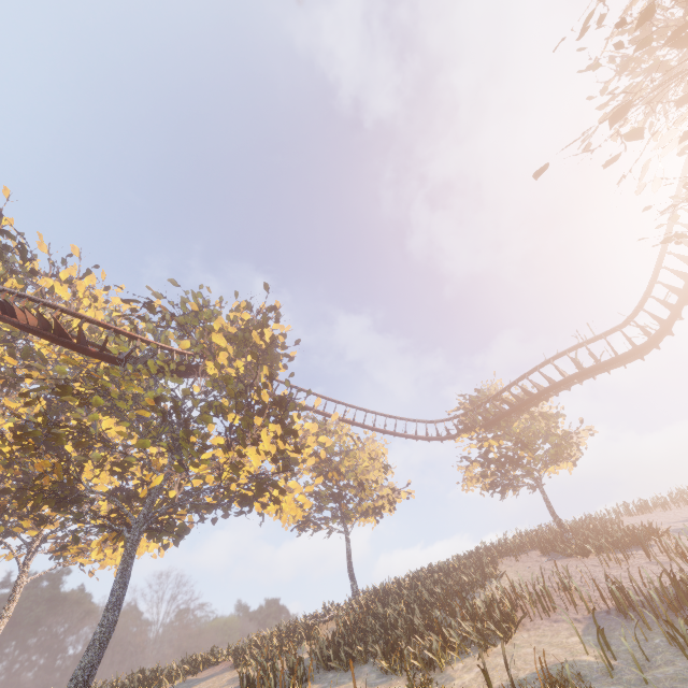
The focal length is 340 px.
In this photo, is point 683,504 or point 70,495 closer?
point 70,495

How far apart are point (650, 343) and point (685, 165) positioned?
34.2 feet

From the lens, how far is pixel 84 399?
13930mm

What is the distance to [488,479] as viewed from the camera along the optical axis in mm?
25391

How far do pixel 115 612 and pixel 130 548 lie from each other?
219cm

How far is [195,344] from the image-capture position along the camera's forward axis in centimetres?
1884

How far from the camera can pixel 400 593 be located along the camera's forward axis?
21.2 metres

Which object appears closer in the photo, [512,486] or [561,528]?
[561,528]

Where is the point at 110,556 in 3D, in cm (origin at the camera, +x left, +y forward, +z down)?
(1693, 2491, 1537)

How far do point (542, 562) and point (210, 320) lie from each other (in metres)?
24.4

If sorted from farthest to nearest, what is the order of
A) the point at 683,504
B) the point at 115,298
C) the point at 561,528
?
the point at 115,298 > the point at 683,504 > the point at 561,528

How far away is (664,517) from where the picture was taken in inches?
998

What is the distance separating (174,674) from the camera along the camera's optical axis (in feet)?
64.7

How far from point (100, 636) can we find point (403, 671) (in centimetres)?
1091

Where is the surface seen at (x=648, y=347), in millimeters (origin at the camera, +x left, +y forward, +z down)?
(-14881, 16797, 184)

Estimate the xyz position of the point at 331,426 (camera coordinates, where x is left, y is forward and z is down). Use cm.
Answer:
(117, 3253, 778)

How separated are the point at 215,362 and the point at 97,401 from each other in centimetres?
471

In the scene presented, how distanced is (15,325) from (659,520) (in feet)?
133

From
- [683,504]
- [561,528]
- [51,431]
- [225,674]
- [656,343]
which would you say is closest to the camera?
[51,431]

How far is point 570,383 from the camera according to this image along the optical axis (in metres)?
20.3

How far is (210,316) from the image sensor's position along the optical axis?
786 inches

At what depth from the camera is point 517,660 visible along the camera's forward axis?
9828mm

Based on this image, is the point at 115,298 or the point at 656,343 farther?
the point at 115,298
